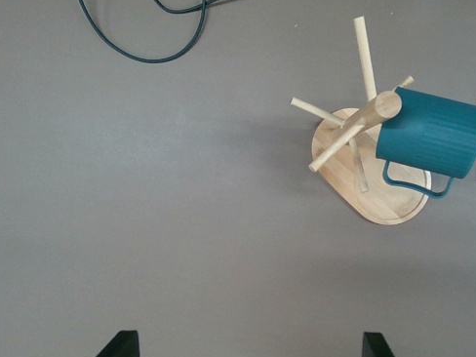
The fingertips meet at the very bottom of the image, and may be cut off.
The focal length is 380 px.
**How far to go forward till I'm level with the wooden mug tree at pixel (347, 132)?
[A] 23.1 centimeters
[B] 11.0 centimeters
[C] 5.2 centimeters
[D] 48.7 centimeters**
A

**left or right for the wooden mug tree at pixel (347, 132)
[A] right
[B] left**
A

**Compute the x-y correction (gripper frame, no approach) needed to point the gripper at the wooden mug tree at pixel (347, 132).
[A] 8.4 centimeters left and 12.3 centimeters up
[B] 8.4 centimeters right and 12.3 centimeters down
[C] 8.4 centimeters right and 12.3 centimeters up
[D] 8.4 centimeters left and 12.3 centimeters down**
C

